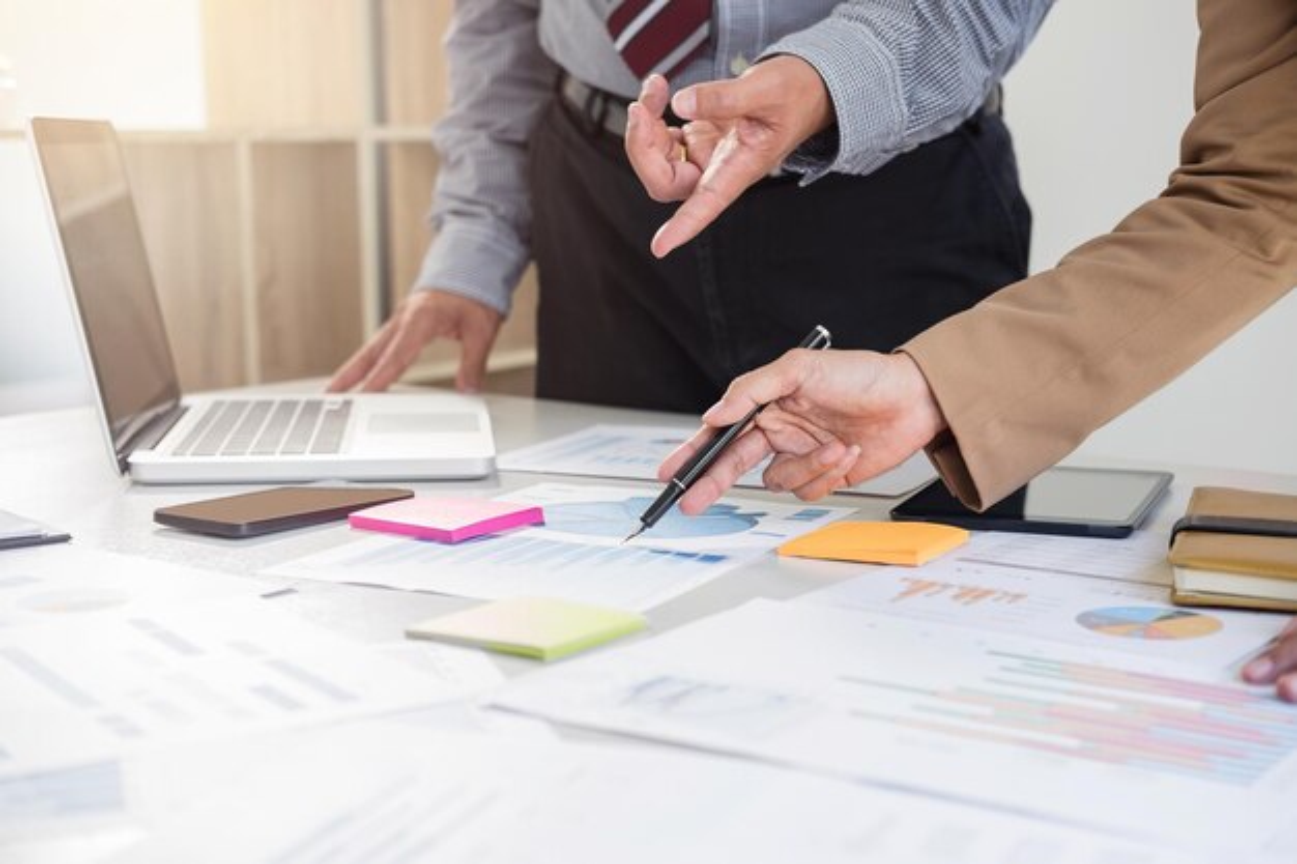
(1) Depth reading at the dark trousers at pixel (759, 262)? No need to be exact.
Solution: That's 1.7 meters.
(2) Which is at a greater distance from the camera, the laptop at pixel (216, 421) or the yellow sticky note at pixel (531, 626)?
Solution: The laptop is farther.
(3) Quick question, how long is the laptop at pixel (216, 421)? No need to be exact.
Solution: About 0.3 meters.
